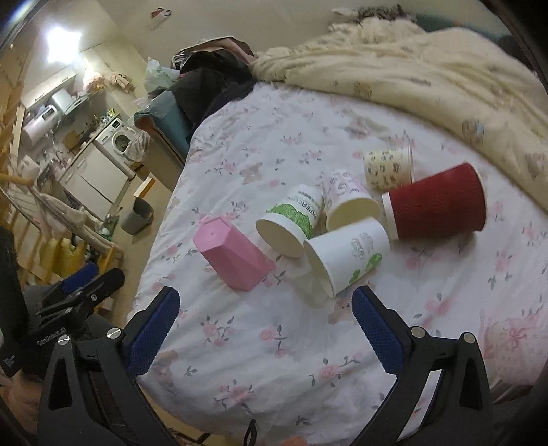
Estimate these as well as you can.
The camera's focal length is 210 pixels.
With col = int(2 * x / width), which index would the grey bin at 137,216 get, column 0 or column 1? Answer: Column 0.
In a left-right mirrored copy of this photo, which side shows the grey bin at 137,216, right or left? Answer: Right.
